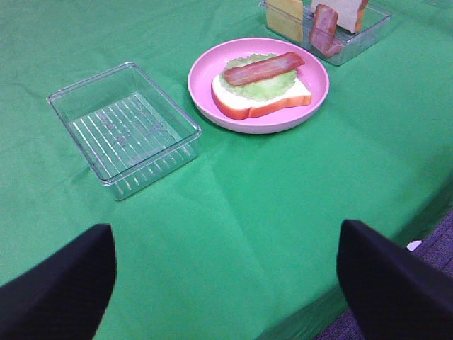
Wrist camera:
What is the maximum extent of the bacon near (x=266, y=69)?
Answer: 5.1 in
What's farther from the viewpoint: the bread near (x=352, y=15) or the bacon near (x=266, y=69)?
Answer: The bread
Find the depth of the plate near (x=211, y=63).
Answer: 22.6 in
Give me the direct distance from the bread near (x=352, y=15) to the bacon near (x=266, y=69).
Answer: 8.6 in
